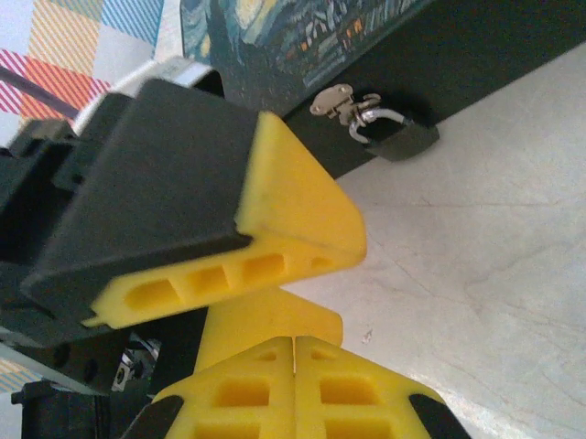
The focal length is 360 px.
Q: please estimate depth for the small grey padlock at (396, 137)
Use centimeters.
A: 18.8
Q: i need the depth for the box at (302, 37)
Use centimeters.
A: 17.0
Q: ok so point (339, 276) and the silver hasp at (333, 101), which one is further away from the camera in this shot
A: point (339, 276)
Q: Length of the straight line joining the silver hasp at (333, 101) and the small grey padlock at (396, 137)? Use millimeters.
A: 45
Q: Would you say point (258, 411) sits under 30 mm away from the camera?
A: no
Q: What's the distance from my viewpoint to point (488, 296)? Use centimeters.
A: 17.7
